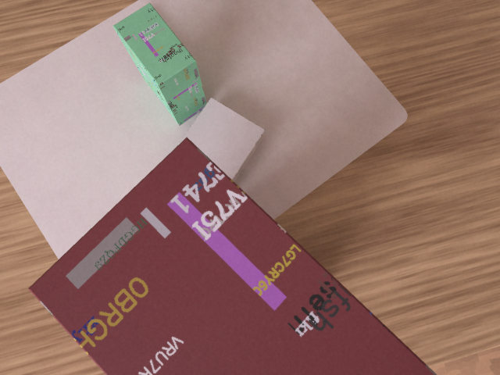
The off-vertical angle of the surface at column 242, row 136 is 90°.
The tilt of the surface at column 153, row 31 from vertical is 90°.
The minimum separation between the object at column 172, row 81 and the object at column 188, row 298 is 11 centimeters.
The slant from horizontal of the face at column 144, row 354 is 0°.
